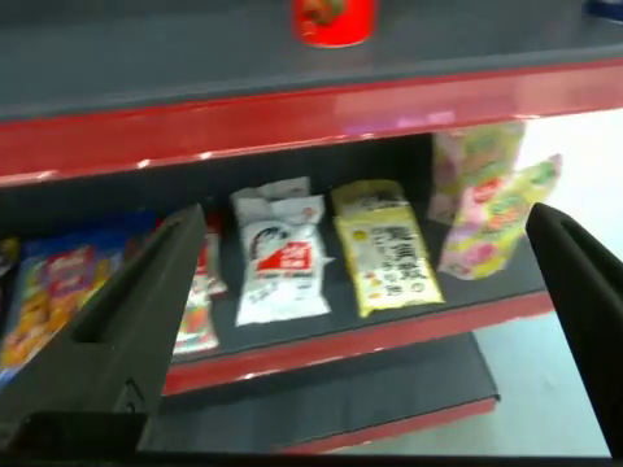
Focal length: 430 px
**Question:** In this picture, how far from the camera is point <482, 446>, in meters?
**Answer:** 0.961m, roughly.

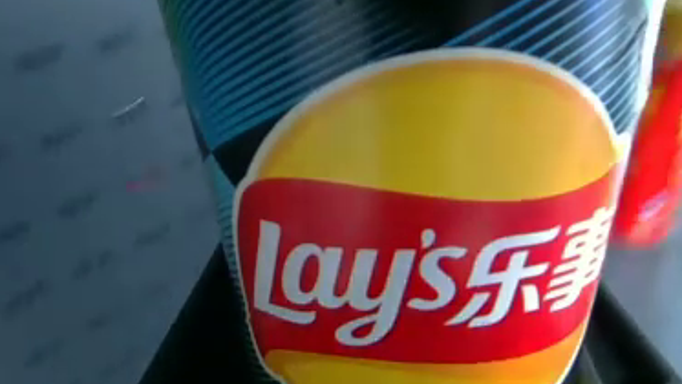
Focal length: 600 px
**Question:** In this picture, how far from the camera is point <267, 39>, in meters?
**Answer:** 0.054m, roughly.

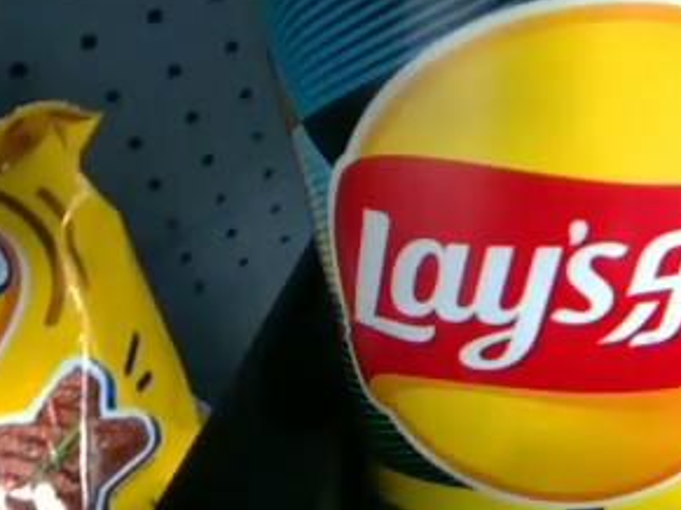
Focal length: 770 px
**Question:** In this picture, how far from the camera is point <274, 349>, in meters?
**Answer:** 0.085m, roughly.

